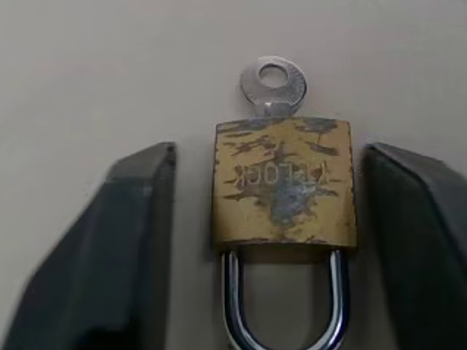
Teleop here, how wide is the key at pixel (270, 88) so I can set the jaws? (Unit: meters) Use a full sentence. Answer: The key at pixel (270, 88) has a width of 0.012 m.
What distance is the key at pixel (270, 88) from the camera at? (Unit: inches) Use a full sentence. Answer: Along the camera's viewing axis, the key at pixel (270, 88) is 4.3 in out.
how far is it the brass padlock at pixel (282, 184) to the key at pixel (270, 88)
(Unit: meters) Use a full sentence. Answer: The key at pixel (270, 88) lies at a distance from the brass padlock at pixel (282, 184) of about 0.020 m.
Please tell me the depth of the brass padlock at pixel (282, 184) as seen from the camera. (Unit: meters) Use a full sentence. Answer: The estimated depth of the brass padlock at pixel (282, 184) from the camera is 0.097 m.
